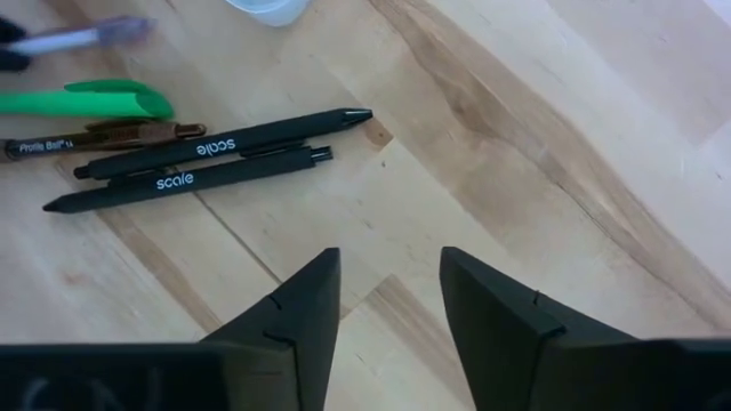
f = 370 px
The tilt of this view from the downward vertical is 5°.
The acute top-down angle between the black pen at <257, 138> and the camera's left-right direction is 11°.
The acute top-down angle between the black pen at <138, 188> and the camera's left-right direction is 10°.
